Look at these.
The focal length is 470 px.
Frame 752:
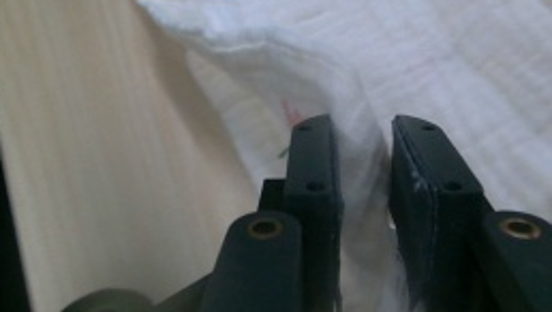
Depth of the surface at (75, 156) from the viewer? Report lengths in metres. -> The depth at the surface at (75, 156) is 0.182 m.
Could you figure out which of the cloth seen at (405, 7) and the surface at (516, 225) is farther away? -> For the cloth seen at (405, 7) versus the surface at (516, 225), the deeper object is the cloth seen at (405, 7).
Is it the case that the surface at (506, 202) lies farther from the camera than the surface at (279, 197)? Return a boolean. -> True
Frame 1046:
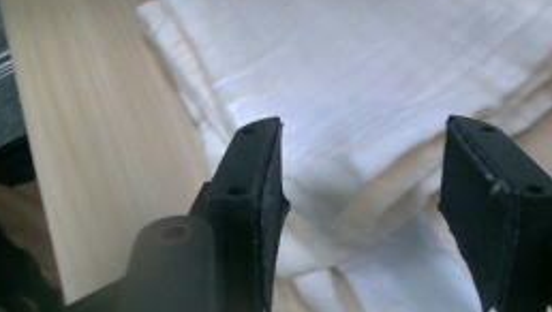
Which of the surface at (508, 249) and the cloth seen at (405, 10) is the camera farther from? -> Of the two, the surface at (508, 249) and the cloth seen at (405, 10), the farther is the cloth seen at (405, 10).
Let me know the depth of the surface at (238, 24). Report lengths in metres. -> From where the picture was taken, the surface at (238, 24) is about 0.179 m away.
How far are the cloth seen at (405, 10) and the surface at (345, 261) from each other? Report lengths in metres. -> Between the cloth seen at (405, 10) and the surface at (345, 261), the distance is 0.088 m.
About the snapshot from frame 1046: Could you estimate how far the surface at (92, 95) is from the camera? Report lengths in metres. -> In camera coordinates, the surface at (92, 95) has a depth of 0.199 m.
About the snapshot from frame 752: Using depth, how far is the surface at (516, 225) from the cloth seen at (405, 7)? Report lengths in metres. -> The Euclidean distance from the surface at (516, 225) to the cloth seen at (405, 7) measures 0.131 m.
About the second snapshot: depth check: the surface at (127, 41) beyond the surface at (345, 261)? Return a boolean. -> True
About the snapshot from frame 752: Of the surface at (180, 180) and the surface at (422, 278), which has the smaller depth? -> Out of the surface at (180, 180) and the surface at (422, 278), closest to the camera is the surface at (422, 278).
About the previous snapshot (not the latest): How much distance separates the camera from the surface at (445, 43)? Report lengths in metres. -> From where the picture was taken, the surface at (445, 43) is about 0.167 m away.
